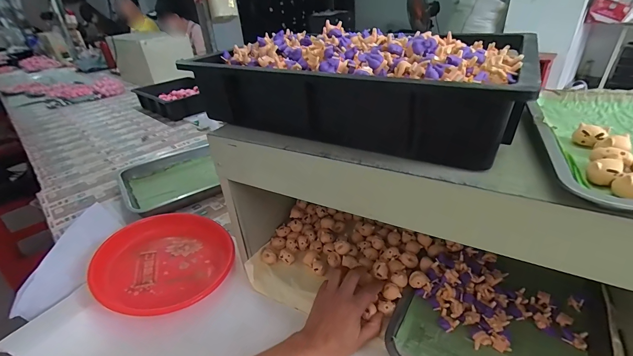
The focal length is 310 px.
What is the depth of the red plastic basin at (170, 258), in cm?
58.7
